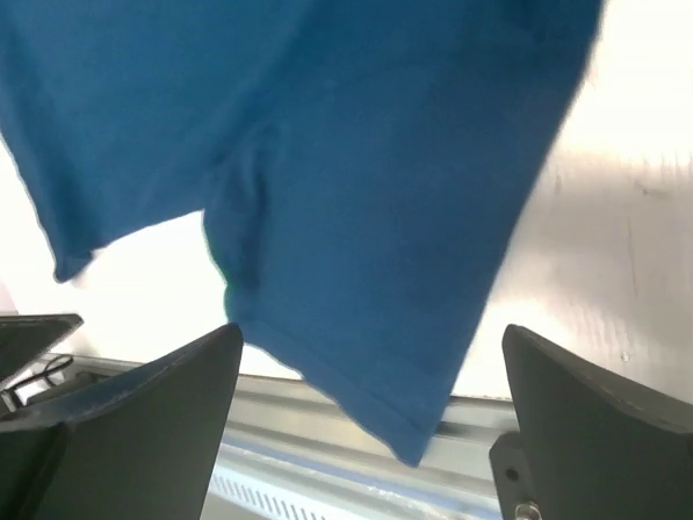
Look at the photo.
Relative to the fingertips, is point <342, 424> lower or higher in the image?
lower
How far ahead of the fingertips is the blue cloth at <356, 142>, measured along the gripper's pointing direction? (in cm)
9.9
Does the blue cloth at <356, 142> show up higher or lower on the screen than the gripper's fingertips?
higher
